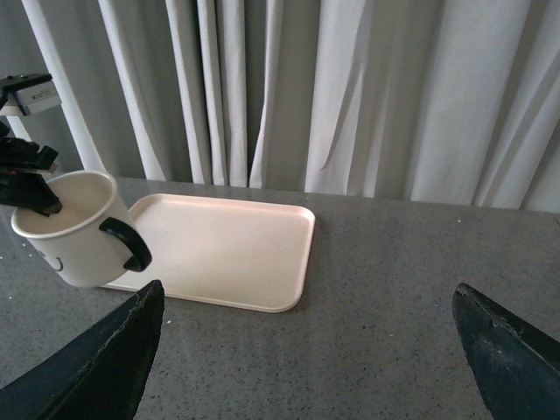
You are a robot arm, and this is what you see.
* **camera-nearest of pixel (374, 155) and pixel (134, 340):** Pixel (134, 340)
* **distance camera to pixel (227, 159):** 63.7 cm
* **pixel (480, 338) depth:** 8.6 cm
